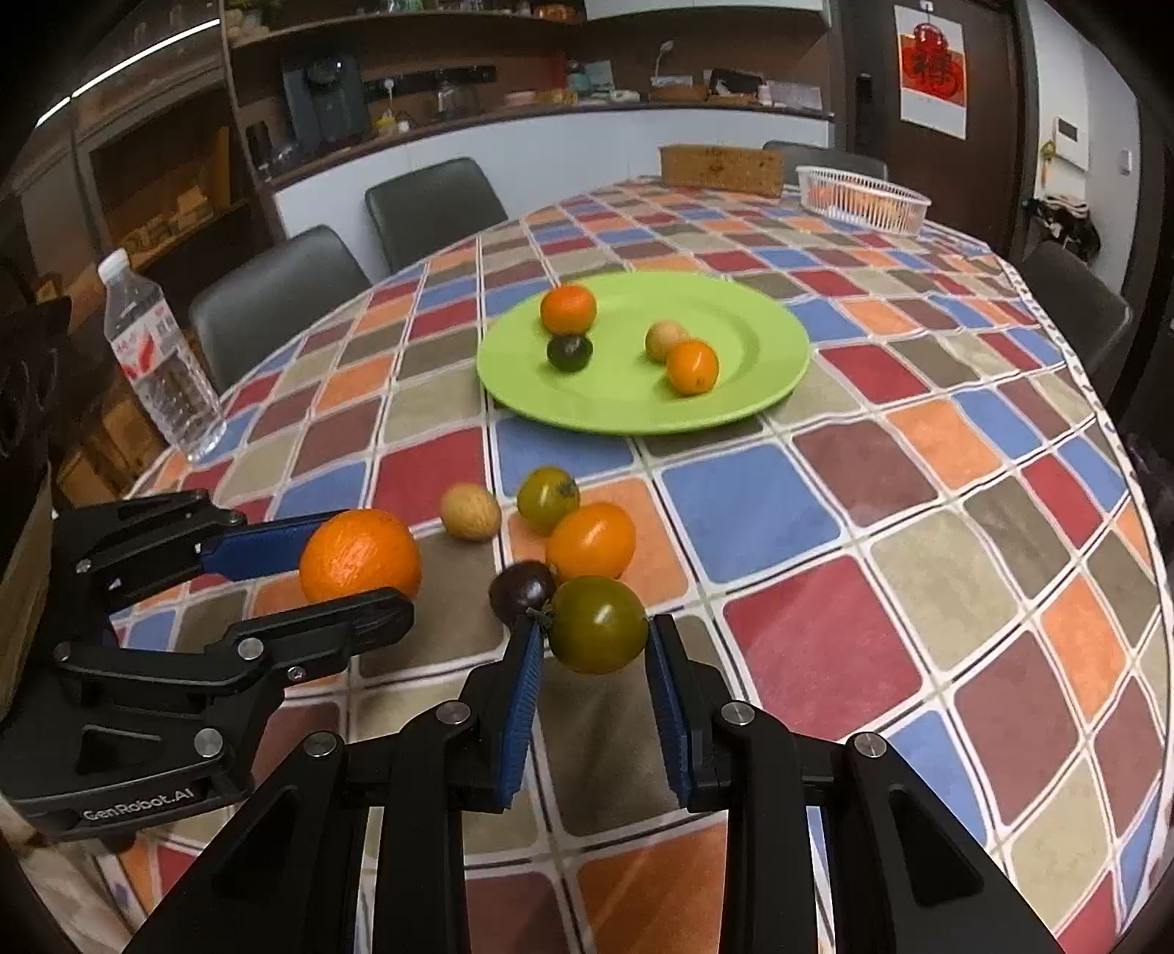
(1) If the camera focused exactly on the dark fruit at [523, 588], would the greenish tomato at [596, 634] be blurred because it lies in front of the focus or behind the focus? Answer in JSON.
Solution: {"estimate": "in front of the focus"}
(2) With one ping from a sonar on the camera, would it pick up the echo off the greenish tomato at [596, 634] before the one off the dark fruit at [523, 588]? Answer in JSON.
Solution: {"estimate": "yes"}
